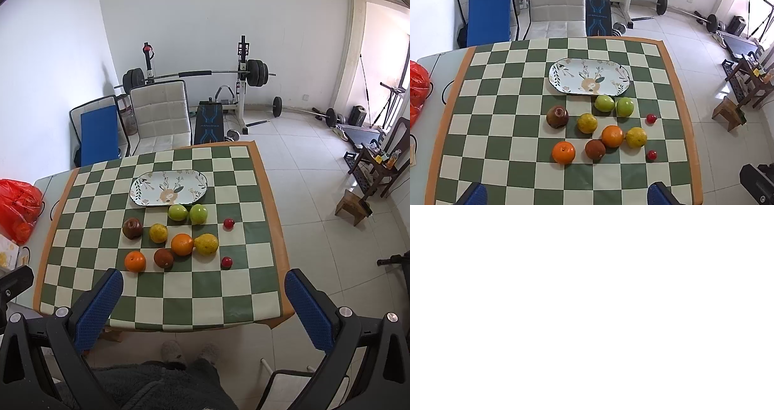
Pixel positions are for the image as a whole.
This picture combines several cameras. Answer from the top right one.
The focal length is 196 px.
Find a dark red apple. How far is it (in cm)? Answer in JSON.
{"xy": [557, 117], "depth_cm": 53.9}
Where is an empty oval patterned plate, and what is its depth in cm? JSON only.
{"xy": [589, 77], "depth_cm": 65.7}
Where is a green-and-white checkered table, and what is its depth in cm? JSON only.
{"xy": [489, 133], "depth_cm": 57.6}
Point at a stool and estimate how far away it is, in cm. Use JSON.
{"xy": [728, 110], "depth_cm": 124.1}
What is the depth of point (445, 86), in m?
0.662
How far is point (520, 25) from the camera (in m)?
1.367
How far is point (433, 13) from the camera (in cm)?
79.9
